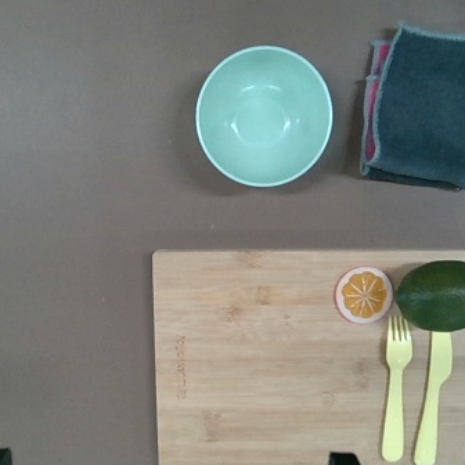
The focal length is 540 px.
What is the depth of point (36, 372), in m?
0.572
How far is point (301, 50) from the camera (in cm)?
51.0
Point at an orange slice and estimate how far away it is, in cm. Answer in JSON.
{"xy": [363, 295], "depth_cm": 53.3}
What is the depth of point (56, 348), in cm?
56.7
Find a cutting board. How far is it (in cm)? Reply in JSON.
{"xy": [270, 382], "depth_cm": 55.6}
